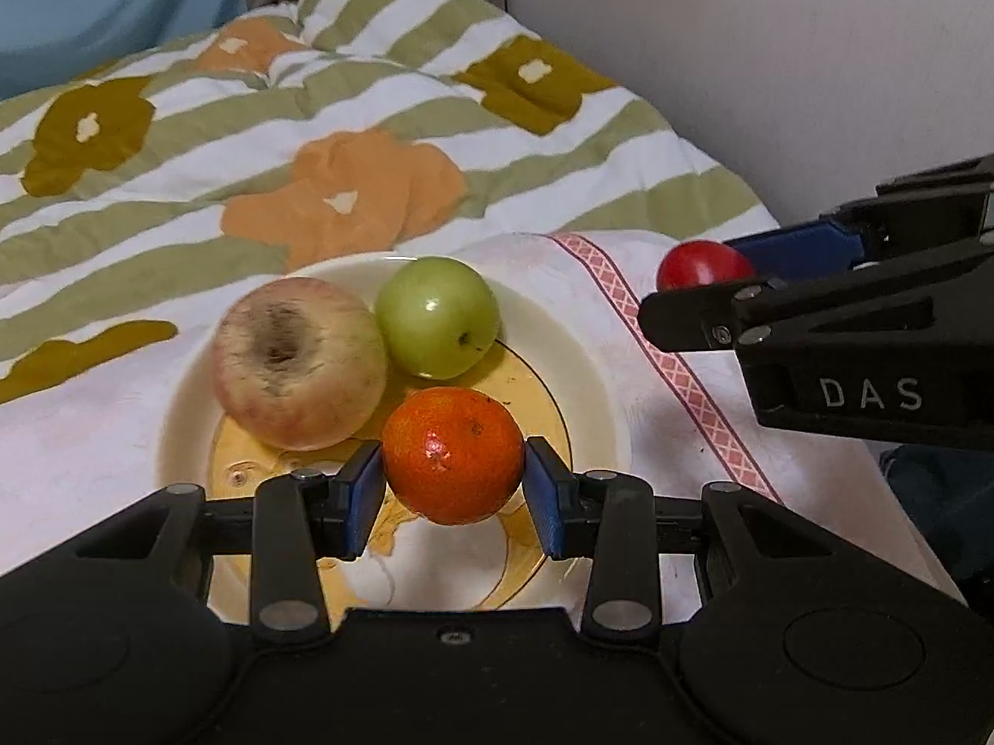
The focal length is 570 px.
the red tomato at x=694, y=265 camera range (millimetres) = 160
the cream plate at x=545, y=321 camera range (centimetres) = 26
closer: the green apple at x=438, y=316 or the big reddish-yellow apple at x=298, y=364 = big reddish-yellow apple
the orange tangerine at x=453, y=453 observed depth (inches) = 5
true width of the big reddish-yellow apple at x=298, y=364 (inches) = 3
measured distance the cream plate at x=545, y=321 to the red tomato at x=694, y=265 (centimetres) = 11
